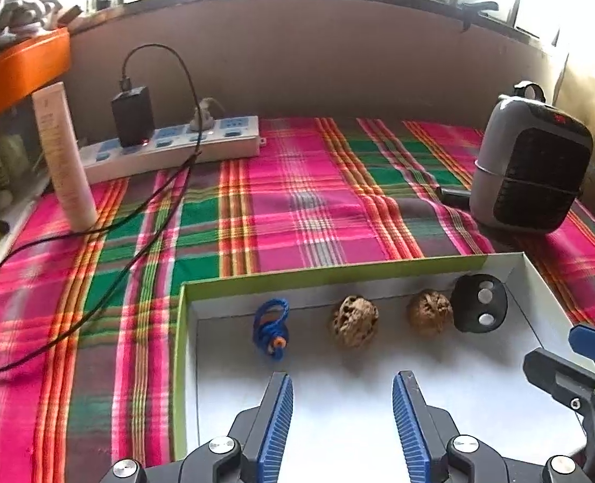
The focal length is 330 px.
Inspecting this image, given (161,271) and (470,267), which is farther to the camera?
(161,271)

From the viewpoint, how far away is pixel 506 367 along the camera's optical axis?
0.174 m

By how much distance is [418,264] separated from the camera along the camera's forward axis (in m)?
0.201

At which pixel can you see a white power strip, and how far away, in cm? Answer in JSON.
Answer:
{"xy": [170, 149], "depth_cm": 35.1}

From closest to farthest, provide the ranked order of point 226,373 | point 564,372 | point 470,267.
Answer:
1. point 564,372
2. point 226,373
3. point 470,267

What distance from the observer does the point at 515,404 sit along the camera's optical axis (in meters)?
0.154

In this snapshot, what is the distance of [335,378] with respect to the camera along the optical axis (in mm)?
175

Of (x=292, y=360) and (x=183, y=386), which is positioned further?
(x=292, y=360)

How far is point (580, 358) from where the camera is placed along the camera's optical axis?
14.7 centimetres

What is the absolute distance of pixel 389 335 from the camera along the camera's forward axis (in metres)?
0.195

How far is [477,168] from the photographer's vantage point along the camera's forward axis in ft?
0.874

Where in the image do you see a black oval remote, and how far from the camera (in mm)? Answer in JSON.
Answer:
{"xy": [480, 304], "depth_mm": 190}

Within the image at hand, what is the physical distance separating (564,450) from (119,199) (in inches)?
17.51

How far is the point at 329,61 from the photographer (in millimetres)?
482

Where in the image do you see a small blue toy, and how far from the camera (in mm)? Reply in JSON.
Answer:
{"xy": [271, 328], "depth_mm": 175}

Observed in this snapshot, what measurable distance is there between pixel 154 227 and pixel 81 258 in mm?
74

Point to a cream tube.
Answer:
(65, 157)

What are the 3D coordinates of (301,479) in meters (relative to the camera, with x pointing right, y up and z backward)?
(-0.002, -0.115, -0.132)

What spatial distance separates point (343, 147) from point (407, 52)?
0.833 feet

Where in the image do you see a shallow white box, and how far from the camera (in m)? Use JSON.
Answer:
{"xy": [520, 265], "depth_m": 0.211}

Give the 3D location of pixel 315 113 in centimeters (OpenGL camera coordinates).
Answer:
(2.4, 21.8, -53.2)

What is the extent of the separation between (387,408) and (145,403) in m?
0.140
